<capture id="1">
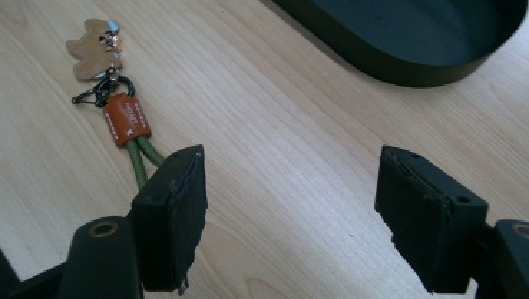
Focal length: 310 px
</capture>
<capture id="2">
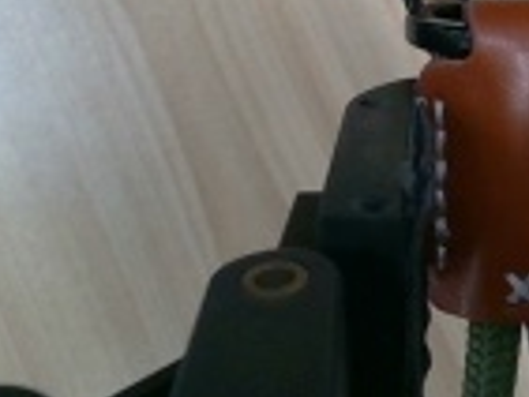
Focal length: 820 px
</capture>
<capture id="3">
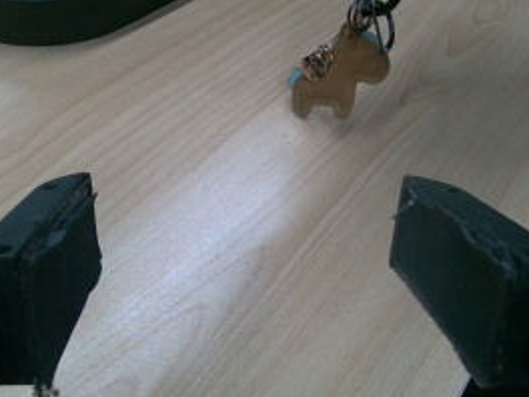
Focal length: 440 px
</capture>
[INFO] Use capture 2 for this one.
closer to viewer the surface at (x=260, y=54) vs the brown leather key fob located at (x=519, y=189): The brown leather key fob located at (x=519, y=189).
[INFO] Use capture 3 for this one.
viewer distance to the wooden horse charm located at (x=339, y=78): 0.233 m.
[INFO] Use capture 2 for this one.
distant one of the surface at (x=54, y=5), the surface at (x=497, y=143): The surface at (x=54, y=5).
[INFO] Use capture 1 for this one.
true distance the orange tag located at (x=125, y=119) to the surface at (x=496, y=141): 0.264 m.
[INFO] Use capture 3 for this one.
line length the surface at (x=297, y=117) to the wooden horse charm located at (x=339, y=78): 0.034 m.
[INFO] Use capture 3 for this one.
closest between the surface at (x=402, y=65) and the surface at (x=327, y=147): The surface at (x=327, y=147).
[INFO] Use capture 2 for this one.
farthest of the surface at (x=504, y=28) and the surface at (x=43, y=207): The surface at (x=43, y=207).
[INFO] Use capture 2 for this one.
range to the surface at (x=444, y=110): 0.084 m.
